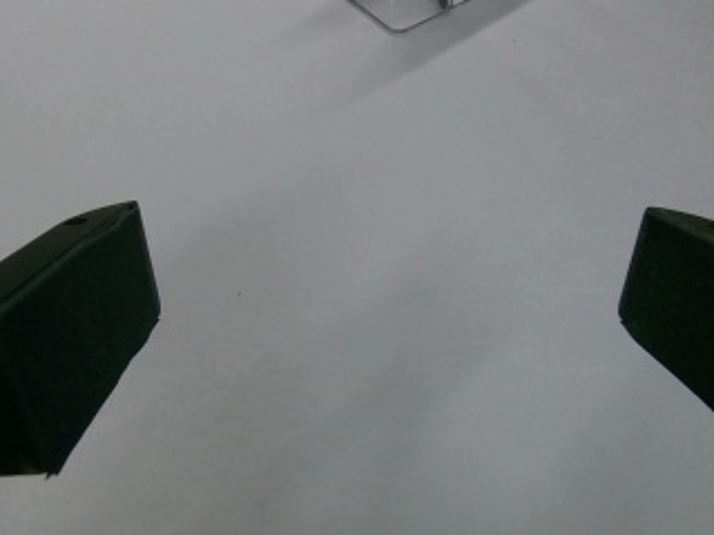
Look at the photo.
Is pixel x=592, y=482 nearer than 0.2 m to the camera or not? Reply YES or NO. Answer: YES
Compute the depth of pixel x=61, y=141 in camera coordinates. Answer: The depth is 0.230 m.
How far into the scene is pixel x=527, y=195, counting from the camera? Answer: Pixel x=527, y=195 sits about 0.220 m away.
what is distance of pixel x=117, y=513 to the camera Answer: It's roughly 0.152 m from the lens.
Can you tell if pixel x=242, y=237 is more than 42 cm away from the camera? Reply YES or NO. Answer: NO
